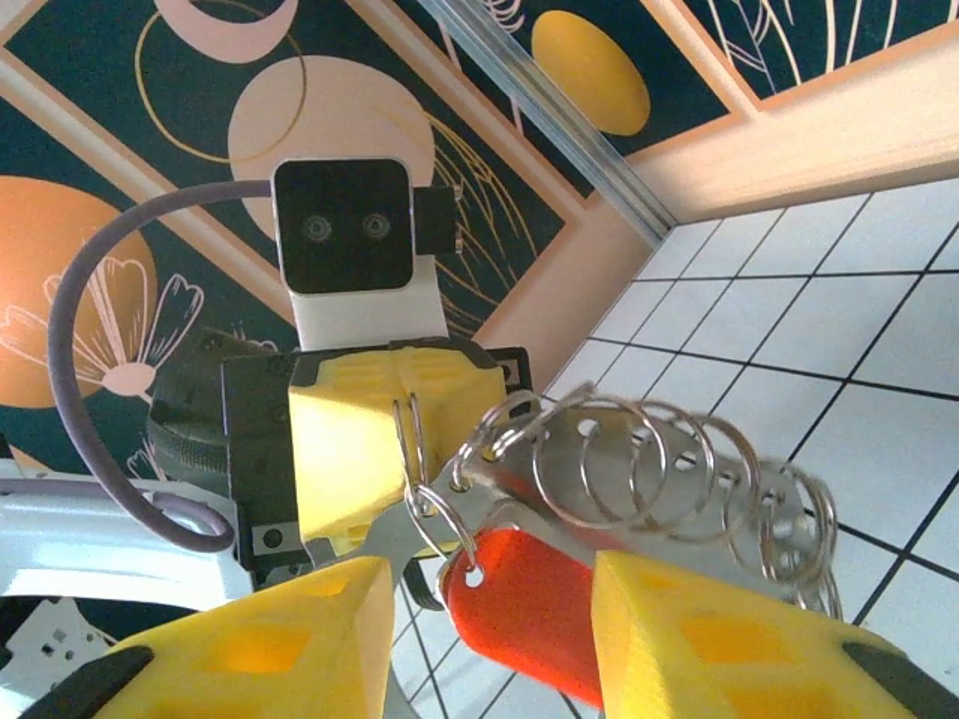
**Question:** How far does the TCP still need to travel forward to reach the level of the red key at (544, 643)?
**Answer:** About 0.013 meters

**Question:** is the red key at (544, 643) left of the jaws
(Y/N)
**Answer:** N

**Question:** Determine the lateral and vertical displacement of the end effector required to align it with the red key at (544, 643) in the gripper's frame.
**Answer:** 0.011 meters to the right, then 0.030 meters down

